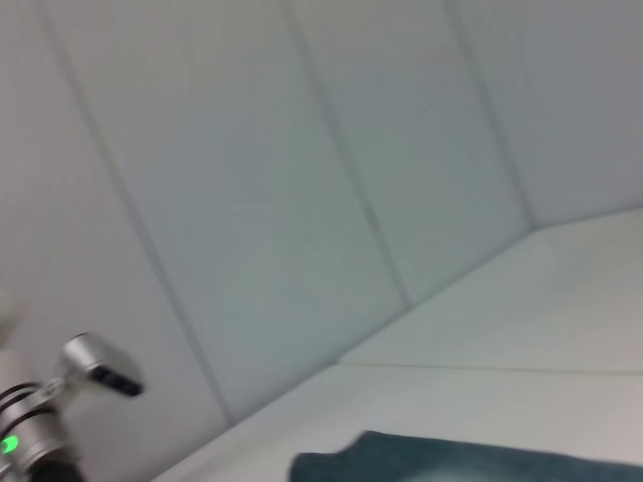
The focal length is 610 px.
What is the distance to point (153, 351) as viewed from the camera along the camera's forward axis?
0.928 metres

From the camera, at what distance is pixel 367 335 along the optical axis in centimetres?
110.5

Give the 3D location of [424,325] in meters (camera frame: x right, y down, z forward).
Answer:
(0.162, 0.140, 1.013)

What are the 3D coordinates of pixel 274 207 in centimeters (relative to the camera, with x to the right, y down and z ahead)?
(-9.0, -6.0, 104.0)

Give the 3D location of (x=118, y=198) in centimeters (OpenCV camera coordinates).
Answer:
(-31.4, -6.6, 91.9)

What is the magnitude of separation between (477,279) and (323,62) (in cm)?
49.2

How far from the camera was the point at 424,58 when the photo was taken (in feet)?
3.954

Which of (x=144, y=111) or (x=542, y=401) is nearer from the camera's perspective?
(x=542, y=401)

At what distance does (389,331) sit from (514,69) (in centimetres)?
56.9

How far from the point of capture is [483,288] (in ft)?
3.499

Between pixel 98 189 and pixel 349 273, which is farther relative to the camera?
pixel 349 273

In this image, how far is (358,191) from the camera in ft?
3.677

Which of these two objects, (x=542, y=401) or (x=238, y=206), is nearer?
(x=542, y=401)

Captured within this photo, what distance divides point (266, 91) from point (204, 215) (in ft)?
0.801

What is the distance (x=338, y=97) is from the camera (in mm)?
1112

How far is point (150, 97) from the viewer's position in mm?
954

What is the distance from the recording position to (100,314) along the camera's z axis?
89.6 centimetres

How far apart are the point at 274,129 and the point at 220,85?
0.114 metres

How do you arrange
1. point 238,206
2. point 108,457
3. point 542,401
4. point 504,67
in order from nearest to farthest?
1. point 542,401
2. point 108,457
3. point 238,206
4. point 504,67

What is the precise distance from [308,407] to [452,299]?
0.350 m

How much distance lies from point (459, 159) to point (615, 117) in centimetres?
28.8

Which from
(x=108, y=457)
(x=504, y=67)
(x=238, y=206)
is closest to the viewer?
(x=108, y=457)

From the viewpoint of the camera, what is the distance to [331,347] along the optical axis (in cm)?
107.0
